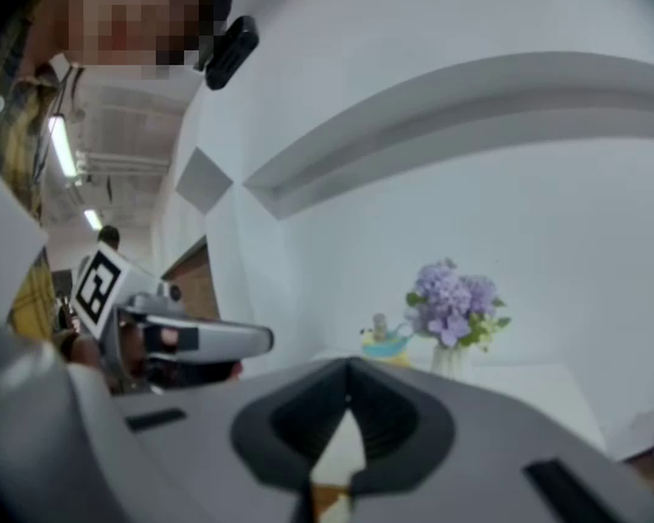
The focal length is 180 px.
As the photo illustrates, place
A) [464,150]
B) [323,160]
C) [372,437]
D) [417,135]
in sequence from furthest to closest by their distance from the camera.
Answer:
[323,160]
[417,135]
[464,150]
[372,437]

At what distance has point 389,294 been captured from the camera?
1.730 feet

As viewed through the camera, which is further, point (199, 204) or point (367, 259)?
point (199, 204)

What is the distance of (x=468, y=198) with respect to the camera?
373mm

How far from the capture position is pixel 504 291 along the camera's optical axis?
332mm

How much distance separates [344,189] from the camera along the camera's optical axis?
1.937 ft

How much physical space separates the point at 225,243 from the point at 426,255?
769 millimetres

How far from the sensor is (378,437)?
6.7 cm

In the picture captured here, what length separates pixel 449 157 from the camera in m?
0.39

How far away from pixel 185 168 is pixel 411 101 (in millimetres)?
860

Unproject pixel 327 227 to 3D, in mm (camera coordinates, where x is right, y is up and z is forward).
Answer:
(-1, 119, 647)

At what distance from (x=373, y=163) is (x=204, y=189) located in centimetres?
73.4

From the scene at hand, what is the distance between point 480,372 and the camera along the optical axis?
1.102ft

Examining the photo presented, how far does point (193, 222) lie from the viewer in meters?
1.31

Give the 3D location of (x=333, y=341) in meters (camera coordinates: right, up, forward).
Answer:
(0.020, -0.312, 0.683)

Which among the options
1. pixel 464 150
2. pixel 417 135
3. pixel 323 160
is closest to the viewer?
pixel 464 150

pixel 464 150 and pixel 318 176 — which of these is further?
pixel 318 176

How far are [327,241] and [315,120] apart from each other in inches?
14.92

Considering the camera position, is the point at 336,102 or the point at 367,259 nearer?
the point at 336,102

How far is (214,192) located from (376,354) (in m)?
0.88

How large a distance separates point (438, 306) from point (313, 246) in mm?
562

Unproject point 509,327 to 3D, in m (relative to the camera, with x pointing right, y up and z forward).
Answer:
(0.458, -0.166, 0.323)

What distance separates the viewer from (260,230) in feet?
2.41
